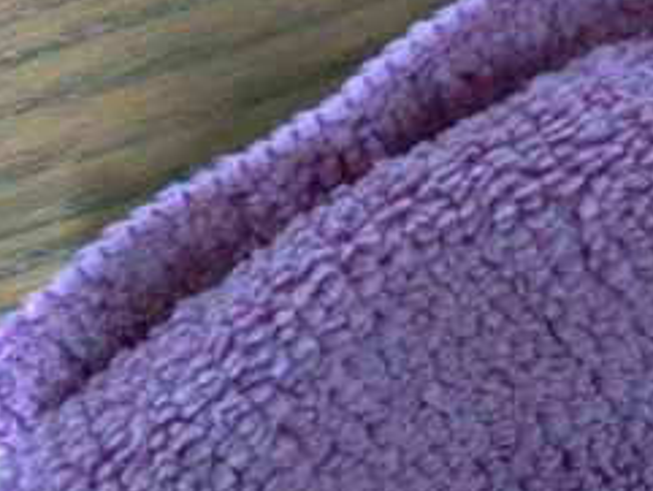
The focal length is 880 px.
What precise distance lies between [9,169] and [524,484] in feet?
0.233

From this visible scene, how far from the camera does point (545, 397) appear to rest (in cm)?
8.0

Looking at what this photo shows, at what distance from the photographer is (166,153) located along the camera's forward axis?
0.109 meters

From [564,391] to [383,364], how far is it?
17mm

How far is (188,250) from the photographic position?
3.83 inches

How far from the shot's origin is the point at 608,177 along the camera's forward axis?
3.00 inches

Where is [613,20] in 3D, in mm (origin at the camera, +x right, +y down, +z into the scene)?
(29, -23, 87)

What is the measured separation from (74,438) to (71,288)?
17mm

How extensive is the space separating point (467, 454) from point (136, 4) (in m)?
0.065

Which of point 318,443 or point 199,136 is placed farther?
point 199,136

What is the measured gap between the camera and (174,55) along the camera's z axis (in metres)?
0.109

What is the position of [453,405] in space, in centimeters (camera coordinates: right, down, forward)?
(1.2, 1.5, 8.0)

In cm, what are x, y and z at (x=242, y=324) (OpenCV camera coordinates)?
(-0.7, 0.7, 8.4)

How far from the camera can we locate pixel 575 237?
0.076m

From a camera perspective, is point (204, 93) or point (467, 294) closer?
point (467, 294)

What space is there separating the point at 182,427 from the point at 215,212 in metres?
0.024

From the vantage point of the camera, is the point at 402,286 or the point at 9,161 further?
the point at 9,161

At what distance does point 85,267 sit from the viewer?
9.8 cm

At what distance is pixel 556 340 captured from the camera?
0.256ft

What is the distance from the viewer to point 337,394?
0.082m
